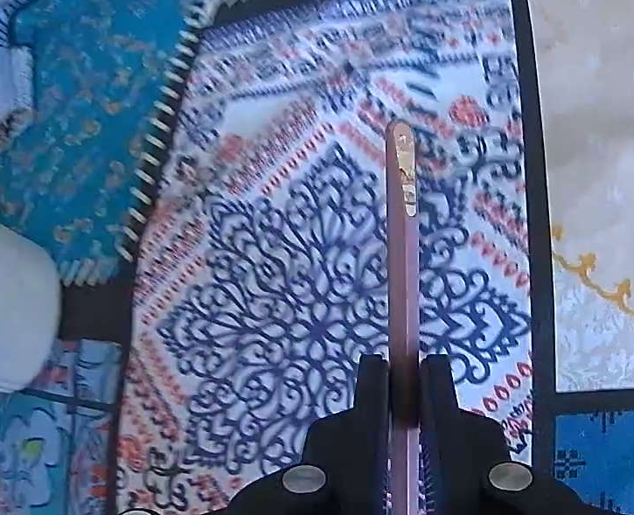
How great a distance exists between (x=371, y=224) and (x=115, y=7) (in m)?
0.279

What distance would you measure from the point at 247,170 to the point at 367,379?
0.465 feet

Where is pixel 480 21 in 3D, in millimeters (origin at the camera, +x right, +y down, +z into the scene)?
(68, -102, 210)

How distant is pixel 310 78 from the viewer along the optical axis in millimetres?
238

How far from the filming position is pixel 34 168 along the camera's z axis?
0.314 metres

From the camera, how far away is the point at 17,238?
25.3cm

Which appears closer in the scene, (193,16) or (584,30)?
(584,30)

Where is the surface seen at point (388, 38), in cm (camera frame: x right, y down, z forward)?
(3.0, -9.7, 22.5)

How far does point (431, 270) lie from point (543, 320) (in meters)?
0.042

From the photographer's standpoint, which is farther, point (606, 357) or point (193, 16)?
point (193, 16)

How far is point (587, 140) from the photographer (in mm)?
173

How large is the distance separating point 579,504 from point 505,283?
4.23 inches

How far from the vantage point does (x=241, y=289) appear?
0.214 meters

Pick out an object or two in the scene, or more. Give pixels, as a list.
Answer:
- brown chopstick (401, 265)

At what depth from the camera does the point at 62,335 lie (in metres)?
0.251

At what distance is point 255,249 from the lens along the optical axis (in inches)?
8.58

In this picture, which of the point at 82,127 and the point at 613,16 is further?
the point at 82,127

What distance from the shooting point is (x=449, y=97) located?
0.204m
